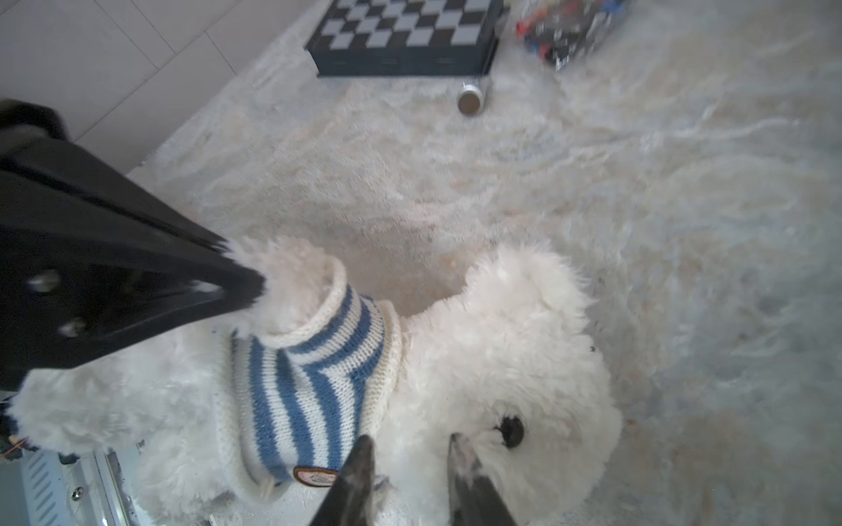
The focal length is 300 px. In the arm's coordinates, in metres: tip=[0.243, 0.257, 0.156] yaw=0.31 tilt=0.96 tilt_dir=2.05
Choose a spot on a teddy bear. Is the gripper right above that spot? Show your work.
Teddy bear: at (250, 395)
Going straight down, the gripper lands at: (424, 450)
Offset right in the picture ≈ -0.080 m
Offset up in the picture ≈ 0.022 m
Picture right, in the arm's axes = (cos(yaw), sin(yaw)) = (cos(0.31), sin(0.31)) = (0.952, 0.305)
Picture up, in the arm's axes = (-sin(yaw), cos(yaw)) = (-0.305, 0.952)
Move = offset right · picture right + offset up · picture up = -0.080 · (0.952, 0.305) + 0.022 · (-0.305, 0.952) = (-0.083, -0.003) m
New position = tip + move = (0.243, 0.257) + (-0.083, -0.003) = (0.160, 0.254) m
Length of the move = √((-0.083)² + (-0.003)²) = 0.083 m
Lined up (within 0.02 m)? 0.083 ≥ 0.02, so no
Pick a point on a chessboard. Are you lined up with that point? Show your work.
Chessboard: at (372, 37)
Going straight down, the gripper lands at: (424, 450)
Offset right in the picture ≈ -0.057 m
Offset up in the picture ≈ 0.428 m
Picture right, in the arm's axes = (cos(yaw), sin(yaw)) = (cos(0.31), sin(0.31)) = (0.952, 0.305)
Picture up, in the arm's axes = (-sin(yaw), cos(yaw)) = (-0.305, 0.952)
Move = offset right · picture right + offset up · picture up = -0.057 · (0.952, 0.305) + 0.428 · (-0.305, 0.952) = (-0.185, 0.390) m
New position = tip + move = (0.243, 0.257) + (-0.185, 0.390) = (0.058, 0.647) m
Length of the move = √((-0.185)² + 0.390²) = 0.432 m
Lined up (within 0.02 m)? 0.432 ≥ 0.02, so no
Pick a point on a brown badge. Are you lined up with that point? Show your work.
Brown badge: at (305, 475)
Going straight down, the gripper lands at: (424, 450)
Offset right in the picture ≈ -0.065 m
Offset up in the picture ≈ -0.011 m
Picture right, in the arm's axes = (cos(yaw), sin(yaw)) = (cos(0.31), sin(0.31)) = (0.952, 0.305)
Picture up, in the arm's axes = (-sin(yaw), cos(yaw)) = (-0.305, 0.952)
Move = offset right · picture right + offset up · picture up = -0.065 · (0.952, 0.305) + (-0.011) · (-0.305, 0.952) = (-0.059, -0.030) m
New position = tip + move = (0.243, 0.257) + (-0.059, -0.030) = (0.184, 0.227) m
Length of the move = √((-0.059)² + (-0.030)²) = 0.066 m
Lined up (within 0.02 m)? 0.066 ≥ 0.02, so no
